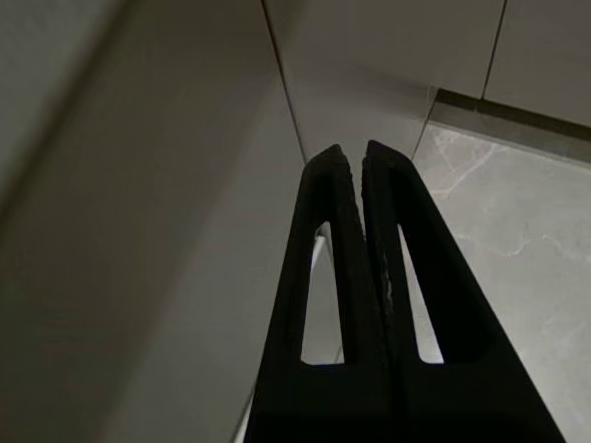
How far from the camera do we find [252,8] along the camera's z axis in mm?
259

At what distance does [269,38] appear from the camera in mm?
286

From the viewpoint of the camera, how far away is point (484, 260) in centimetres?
93.8

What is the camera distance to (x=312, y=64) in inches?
14.04

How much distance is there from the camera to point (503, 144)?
38.01 inches

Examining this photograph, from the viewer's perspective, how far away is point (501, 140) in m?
0.966

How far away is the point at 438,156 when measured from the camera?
0.976 metres
